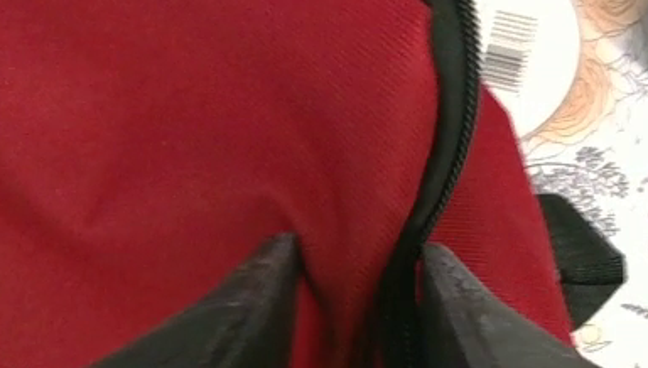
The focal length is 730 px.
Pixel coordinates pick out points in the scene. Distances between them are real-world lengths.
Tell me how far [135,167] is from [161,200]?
0.012 m

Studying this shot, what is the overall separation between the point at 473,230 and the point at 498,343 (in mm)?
53

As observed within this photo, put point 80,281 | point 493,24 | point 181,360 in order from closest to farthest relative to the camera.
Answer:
point 181,360
point 80,281
point 493,24

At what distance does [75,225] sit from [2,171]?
0.027 meters

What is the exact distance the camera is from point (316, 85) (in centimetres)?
15.0

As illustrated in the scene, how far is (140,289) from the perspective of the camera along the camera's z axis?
6.96 inches

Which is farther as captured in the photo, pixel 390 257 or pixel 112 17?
pixel 112 17

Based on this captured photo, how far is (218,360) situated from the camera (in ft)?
0.280

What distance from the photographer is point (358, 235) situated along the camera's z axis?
13.8 centimetres

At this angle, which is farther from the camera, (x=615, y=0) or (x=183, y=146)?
(x=615, y=0)

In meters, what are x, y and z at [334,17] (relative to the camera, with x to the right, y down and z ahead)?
(0.002, -0.034, 0.150)

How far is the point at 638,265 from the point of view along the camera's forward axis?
25.6 centimetres

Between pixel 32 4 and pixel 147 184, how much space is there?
6.4 cm

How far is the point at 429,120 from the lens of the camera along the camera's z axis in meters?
0.138

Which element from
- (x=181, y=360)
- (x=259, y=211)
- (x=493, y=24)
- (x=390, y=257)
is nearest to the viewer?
(x=181, y=360)

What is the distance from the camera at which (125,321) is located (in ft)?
0.586

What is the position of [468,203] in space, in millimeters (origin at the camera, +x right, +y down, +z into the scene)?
(29, 4, 143)

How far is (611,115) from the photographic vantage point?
0.847 feet

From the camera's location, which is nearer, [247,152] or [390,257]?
[390,257]

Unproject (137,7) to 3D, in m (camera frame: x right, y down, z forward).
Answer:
(-0.047, -0.045, 0.187)

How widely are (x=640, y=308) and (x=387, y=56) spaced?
0.170 m

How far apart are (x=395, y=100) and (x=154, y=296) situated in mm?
78

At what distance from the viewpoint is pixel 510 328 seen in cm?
9.6
